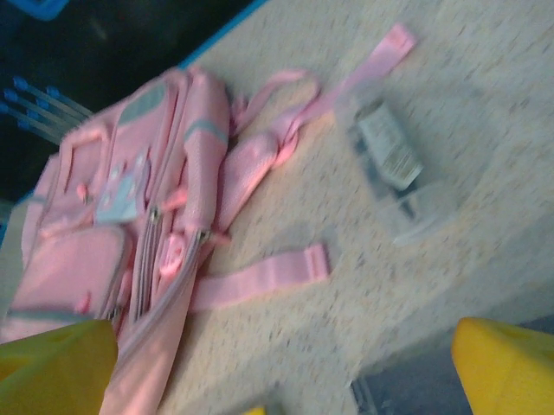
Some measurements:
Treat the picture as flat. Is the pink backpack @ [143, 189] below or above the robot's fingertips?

Above.

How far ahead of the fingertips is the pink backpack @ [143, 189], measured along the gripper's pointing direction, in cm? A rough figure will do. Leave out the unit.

23

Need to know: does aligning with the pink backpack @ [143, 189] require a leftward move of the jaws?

Yep.

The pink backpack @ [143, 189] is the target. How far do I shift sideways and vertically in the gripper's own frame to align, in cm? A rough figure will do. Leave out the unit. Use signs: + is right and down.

[-13, 5]

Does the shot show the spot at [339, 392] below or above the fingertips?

Below.

